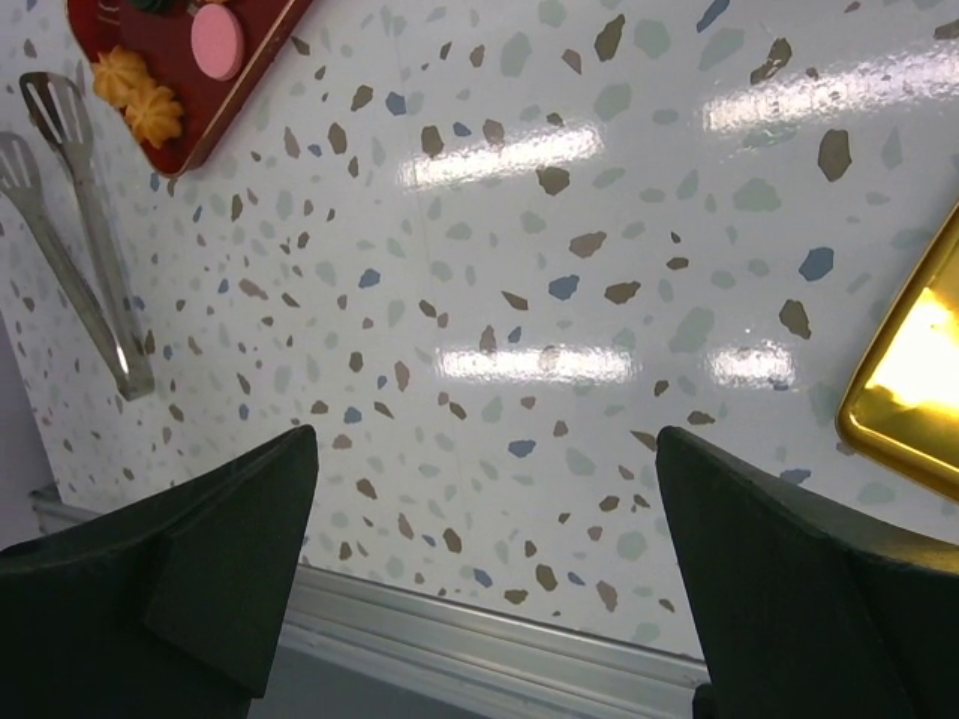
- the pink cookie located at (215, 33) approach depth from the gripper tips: 32.8 cm
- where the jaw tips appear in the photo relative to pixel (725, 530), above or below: Above
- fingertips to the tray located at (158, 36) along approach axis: 36.8 cm
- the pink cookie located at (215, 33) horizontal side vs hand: Left
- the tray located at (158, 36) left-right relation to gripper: Left
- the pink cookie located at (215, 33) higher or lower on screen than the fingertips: Higher
